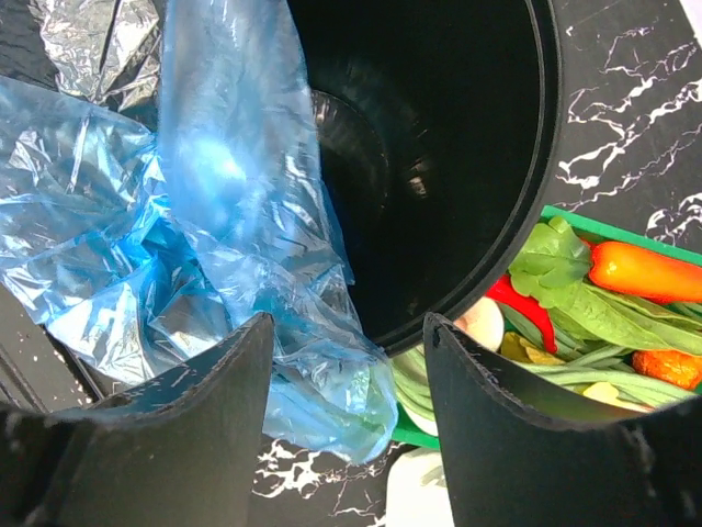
Suppose the carrot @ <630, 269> was the goal and the gripper had been traveling to the right as the camera sees it. Has it overshot or stopped short?
A. overshot B. stopped short
B
A gripper heading camera-right to come level with the carrot halts here. Which error is this, overshot or stopped short?
A. stopped short B. overshot
A
Which way, left or right, should you tell someone standing behind the camera and facing the same way to turn so the green tray @ <596, 231> is straight ahead?
A. left B. right
B
